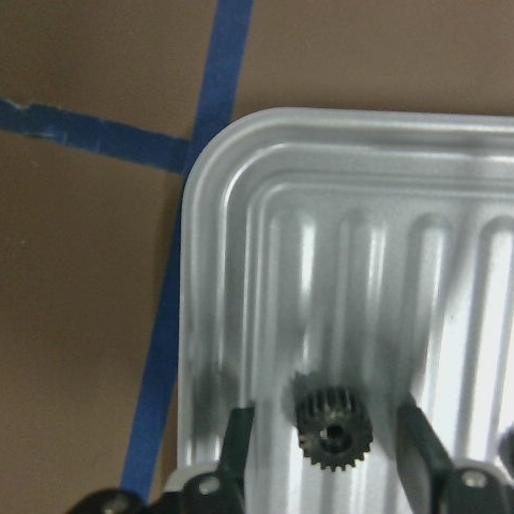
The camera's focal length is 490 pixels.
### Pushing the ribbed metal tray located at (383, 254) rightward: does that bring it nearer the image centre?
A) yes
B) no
B)

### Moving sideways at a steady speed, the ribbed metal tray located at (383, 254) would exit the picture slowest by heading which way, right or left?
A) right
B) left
B)

